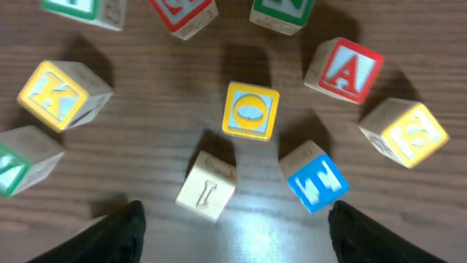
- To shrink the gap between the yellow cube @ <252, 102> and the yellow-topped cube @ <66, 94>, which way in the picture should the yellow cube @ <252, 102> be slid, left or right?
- left
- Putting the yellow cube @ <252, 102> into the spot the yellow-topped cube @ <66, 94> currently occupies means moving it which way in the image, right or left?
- left
